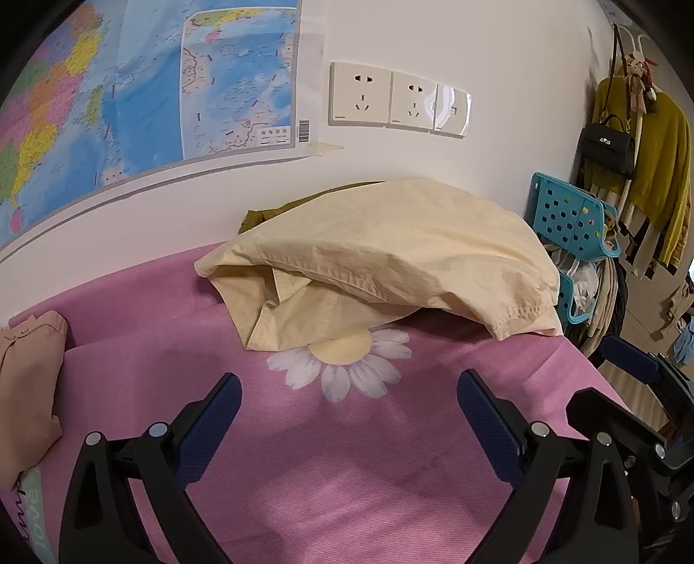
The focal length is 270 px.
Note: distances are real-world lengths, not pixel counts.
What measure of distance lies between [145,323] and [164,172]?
18.8cm

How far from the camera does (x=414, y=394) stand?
221 millimetres

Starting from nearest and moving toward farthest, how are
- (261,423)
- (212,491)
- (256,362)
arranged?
1. (212,491)
2. (261,423)
3. (256,362)

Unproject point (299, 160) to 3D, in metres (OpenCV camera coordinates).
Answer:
(-0.061, -0.169, 0.302)

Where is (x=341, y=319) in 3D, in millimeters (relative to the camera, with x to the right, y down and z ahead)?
(-6, 23, 256)

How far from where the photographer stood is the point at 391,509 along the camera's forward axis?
0.459ft

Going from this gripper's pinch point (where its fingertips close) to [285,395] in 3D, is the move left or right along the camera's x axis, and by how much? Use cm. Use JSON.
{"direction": "left", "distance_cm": 5.3}

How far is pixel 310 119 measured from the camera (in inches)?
10.74

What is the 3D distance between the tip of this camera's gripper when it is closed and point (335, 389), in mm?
102

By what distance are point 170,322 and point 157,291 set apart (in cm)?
5.3

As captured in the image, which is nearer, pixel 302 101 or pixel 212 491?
pixel 212 491

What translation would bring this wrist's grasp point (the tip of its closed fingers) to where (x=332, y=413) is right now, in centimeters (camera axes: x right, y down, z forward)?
(-1.3, 6.1, 7.2)

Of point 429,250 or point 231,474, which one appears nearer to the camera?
point 231,474

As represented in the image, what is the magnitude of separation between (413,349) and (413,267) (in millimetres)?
86

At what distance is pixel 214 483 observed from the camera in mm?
140

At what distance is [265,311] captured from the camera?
0.827 ft

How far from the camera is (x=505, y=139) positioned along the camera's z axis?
1.414ft

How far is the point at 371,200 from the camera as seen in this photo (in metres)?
0.312

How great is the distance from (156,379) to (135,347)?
2.44 inches

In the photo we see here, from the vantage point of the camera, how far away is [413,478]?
0.160 m

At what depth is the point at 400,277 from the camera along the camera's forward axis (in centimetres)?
23.2

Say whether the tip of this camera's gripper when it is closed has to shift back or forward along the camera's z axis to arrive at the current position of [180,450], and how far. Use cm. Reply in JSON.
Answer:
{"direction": "back", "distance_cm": 7.6}

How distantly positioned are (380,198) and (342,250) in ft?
0.396

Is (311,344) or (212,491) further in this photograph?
(311,344)

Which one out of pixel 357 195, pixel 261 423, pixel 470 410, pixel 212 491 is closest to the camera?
pixel 470 410

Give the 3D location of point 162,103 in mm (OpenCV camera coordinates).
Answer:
(-197, -203, 175)

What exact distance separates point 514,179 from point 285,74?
565 mm
